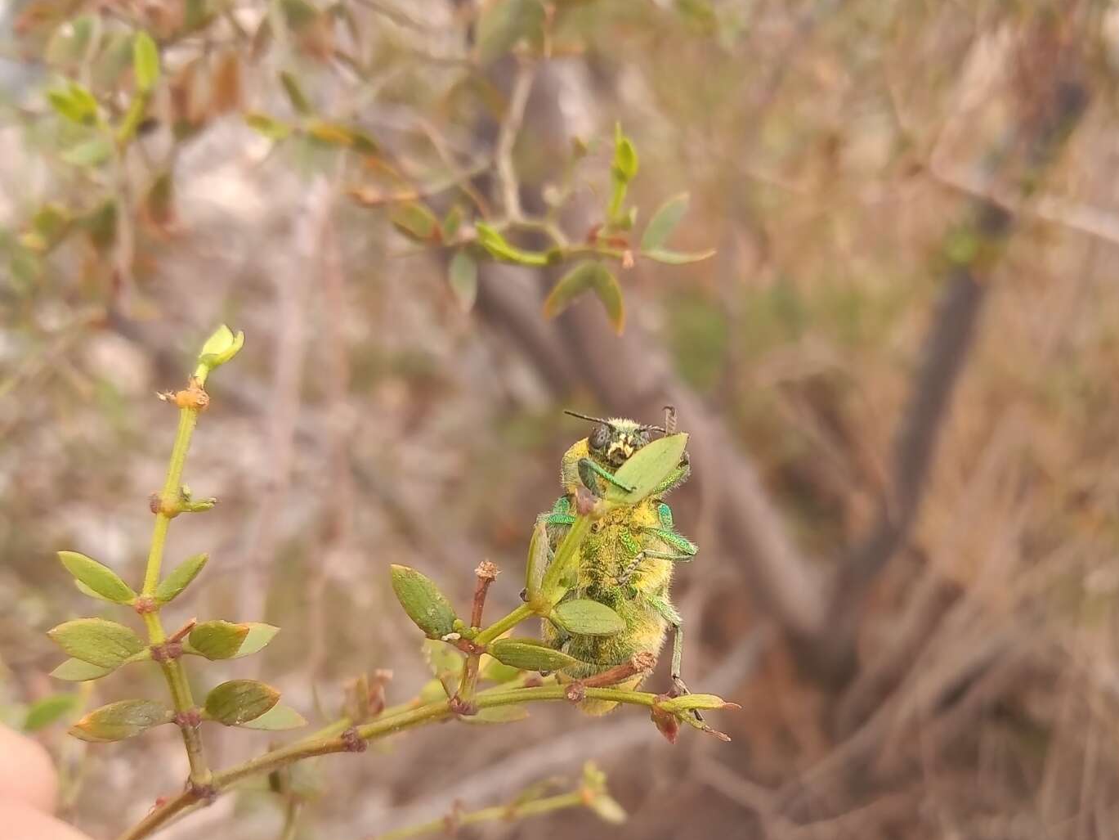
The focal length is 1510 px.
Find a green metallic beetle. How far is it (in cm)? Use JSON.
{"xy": [619, 551], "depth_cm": 14.0}
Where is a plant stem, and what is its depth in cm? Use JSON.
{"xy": [153, 580], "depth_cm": 12.6}
